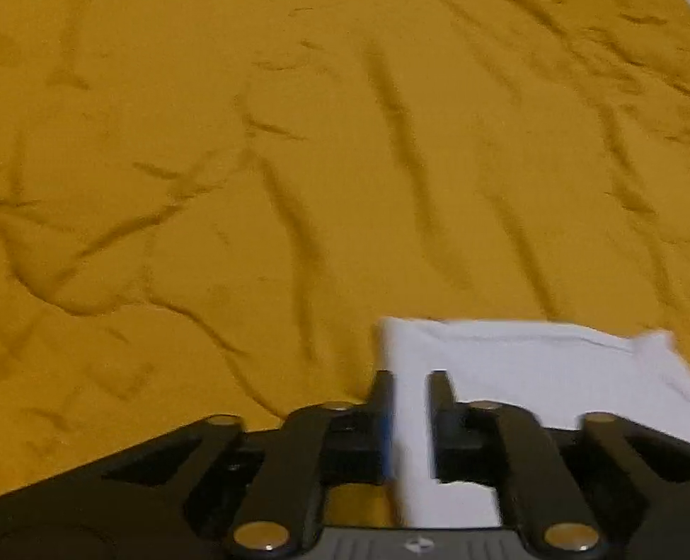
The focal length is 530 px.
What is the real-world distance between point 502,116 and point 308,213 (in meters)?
0.249

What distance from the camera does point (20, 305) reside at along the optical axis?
155mm

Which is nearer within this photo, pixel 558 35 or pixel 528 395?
pixel 528 395

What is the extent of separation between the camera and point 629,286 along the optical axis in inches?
13.68

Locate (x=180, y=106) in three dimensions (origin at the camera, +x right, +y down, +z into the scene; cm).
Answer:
(-8.3, -8.4, 24.2)

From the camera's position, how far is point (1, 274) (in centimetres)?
15.4

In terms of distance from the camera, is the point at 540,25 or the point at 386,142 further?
the point at 540,25

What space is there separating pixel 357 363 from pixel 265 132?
0.422 feet

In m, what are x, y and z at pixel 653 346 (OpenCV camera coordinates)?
(0.200, 0.046, 0.300)

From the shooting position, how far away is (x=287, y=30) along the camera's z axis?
32.9cm

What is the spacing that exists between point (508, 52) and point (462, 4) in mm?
101

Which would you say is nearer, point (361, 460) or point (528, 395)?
point (361, 460)

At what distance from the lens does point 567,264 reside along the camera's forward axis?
0.325 metres

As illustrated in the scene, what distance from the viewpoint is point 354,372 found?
8.06 inches

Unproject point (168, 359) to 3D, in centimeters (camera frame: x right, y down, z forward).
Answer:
(-6.1, 2.7, 17.3)

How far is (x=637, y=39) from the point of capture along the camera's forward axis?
3.043ft

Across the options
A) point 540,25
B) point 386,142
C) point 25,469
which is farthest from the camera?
point 540,25

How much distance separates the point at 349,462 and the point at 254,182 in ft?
0.540

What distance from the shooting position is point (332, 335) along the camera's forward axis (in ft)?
0.690

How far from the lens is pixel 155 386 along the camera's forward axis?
6.53 inches

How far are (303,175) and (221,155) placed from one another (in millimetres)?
42

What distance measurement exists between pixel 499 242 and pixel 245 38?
0.202 metres

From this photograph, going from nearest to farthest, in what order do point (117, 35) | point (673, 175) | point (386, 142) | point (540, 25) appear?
point (117, 35) < point (386, 142) < point (673, 175) < point (540, 25)
